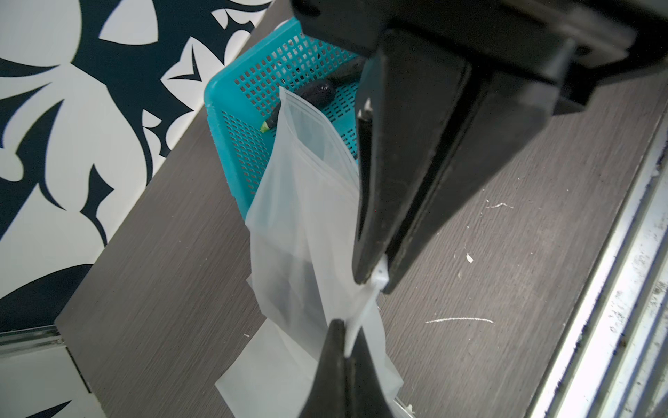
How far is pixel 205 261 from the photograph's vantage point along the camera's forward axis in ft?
1.355

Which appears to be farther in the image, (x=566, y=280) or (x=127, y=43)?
(x=127, y=43)

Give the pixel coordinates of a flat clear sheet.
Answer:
(249, 365)

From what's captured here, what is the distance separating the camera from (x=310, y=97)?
15.69 inches

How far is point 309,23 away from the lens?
0.068 metres

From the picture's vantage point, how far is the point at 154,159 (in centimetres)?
51.4

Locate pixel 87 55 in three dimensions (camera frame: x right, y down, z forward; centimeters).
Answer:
(-40.7, -21.8, 37.4)

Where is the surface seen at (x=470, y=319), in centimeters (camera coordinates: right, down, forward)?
(16.3, 13.8, 29.2)

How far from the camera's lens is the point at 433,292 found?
0.310 meters

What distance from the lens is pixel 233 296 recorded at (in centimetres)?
38.2

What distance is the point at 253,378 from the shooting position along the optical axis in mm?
340

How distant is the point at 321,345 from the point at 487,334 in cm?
20.1

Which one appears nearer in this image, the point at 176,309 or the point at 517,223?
the point at 517,223

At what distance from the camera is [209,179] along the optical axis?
0.459 meters

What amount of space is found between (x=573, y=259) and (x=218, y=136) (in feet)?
1.571

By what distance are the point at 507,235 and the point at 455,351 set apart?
0.152m

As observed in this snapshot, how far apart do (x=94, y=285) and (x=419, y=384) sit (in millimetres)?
618

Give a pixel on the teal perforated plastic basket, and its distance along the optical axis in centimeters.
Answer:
(231, 108), 39.5 centimeters

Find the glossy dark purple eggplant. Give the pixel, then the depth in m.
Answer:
(320, 93), 0.397 m

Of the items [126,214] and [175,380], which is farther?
[126,214]
